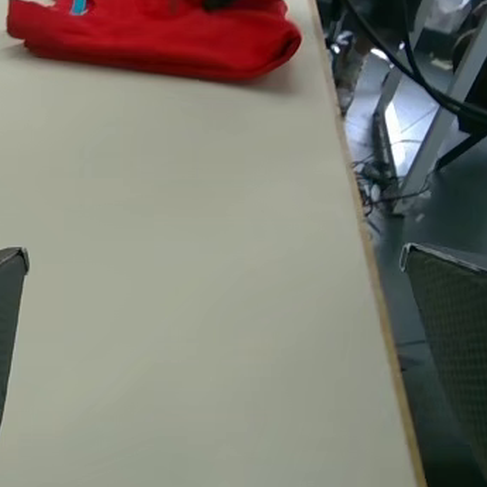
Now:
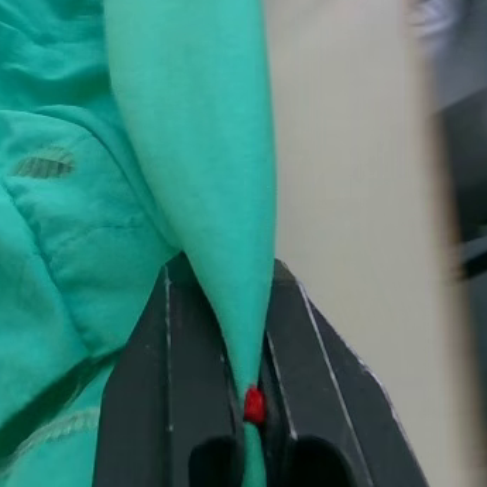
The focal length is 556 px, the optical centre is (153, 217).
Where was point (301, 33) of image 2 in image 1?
[270, 316]
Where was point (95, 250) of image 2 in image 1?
out of view
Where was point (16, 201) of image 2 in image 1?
out of view
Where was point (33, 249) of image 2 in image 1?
out of view
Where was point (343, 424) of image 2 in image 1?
on the gripper
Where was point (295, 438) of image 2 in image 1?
on the gripper
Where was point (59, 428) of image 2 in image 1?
out of view
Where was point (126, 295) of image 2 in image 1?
out of view
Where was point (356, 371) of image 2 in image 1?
on the gripper
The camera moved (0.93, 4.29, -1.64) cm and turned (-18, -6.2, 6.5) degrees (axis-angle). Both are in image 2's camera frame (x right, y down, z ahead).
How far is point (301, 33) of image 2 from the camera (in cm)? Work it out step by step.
Match in image 1: (270, 316)
Lens distortion: small
Without the rotation = (270, 316) rotated by (18, 6.2, -6.5) degrees = (335, 122)
Parallax in y = 122 - 33 = 89 px
Pixels from centre = 122 - 217 = -95 px
Depth = (focal length × move down - pixels from centre × move ahead) / parallax = (556 × 4.29 - (-95) × (-1.64)) / 89 = (2385.24 - 155.8) / 89 = 2229.44 / 89 = 25.0 cm
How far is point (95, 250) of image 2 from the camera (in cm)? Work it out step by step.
Match in image 1: out of view, so can't triangulate
Depth ≈ 10.8 cm
